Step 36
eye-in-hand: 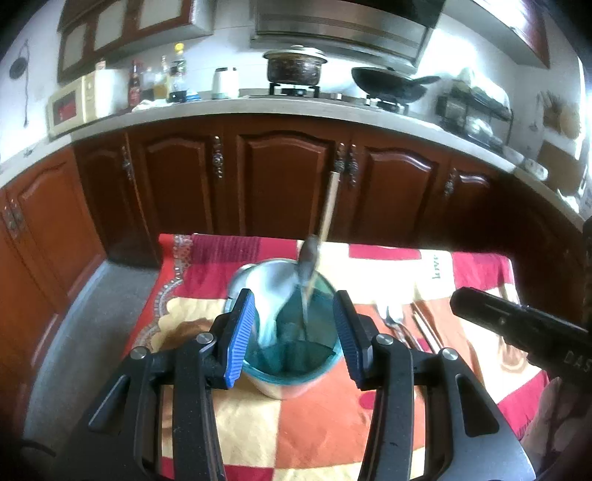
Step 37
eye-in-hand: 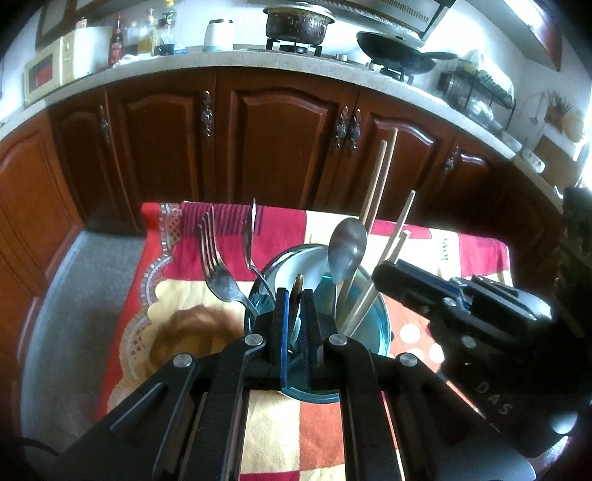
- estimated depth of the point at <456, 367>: 60mm
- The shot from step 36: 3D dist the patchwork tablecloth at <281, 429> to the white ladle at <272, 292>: 176mm
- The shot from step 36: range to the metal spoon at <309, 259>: 220mm
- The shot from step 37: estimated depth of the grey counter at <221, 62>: 437mm
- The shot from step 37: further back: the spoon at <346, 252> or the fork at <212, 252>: the spoon
